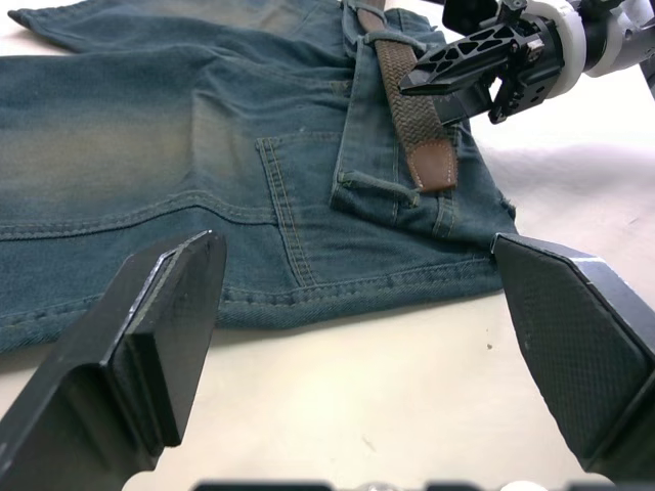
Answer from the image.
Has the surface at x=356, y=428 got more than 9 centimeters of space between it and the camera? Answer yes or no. yes
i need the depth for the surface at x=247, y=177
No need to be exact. About 27 centimeters from the camera.
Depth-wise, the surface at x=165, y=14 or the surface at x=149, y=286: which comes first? That would be the surface at x=149, y=286.
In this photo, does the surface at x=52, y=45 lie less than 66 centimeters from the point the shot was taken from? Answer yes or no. yes
